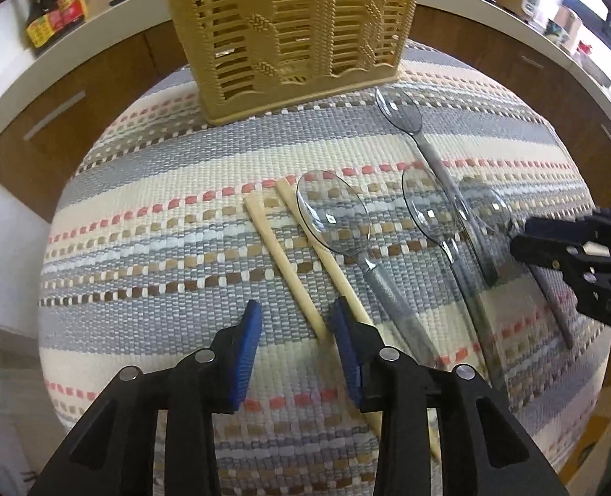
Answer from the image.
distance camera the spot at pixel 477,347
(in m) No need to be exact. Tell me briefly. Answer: The depth of the spot at pixel 477,347 is 0.12 m.
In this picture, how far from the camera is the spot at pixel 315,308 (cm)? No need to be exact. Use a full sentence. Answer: The camera is separated from the spot at pixel 315,308 by 13 cm.
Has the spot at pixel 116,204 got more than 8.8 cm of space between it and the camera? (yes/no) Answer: Yes
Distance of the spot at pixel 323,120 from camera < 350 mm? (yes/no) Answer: Yes
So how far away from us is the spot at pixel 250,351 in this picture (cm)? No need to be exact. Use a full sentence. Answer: The range from the camera to the spot at pixel 250,351 is 10 cm.
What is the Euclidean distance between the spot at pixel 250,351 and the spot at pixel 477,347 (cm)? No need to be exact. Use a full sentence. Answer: The segment joining the spot at pixel 250,351 and the spot at pixel 477,347 has a length of 13 cm.
